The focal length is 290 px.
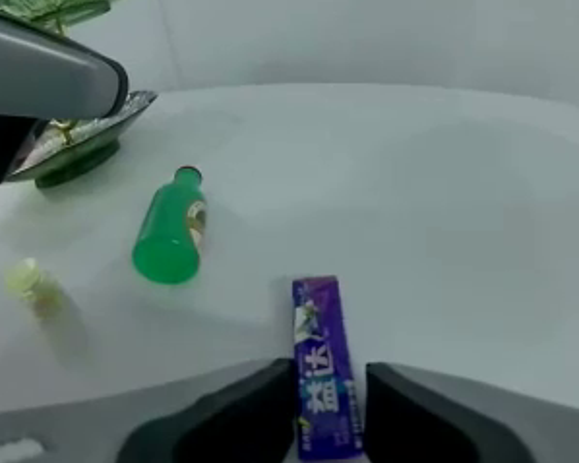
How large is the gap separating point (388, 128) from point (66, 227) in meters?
0.315

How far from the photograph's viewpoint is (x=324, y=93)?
0.396m

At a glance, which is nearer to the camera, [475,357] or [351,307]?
[475,357]

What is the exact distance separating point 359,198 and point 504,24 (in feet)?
1.738

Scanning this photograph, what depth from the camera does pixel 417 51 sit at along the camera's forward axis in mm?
468

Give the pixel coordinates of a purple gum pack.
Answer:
[326, 386]

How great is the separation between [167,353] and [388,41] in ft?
1.936

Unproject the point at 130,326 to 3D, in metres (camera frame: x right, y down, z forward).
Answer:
(-0.084, 0.050, 0.143)

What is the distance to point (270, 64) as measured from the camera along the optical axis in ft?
1.840

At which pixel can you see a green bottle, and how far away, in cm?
(169,233), 14.7 cm

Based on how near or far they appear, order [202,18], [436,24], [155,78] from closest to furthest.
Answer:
[436,24]
[202,18]
[155,78]

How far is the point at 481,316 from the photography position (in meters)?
0.117

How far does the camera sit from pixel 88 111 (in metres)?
0.099

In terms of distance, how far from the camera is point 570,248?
131 millimetres

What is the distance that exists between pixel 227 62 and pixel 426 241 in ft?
1.967

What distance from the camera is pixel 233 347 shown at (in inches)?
5.03

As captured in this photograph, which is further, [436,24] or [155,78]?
[155,78]

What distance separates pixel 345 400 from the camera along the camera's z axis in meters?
0.101

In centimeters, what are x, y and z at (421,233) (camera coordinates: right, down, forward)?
(7.8, 0.1, 16.3)
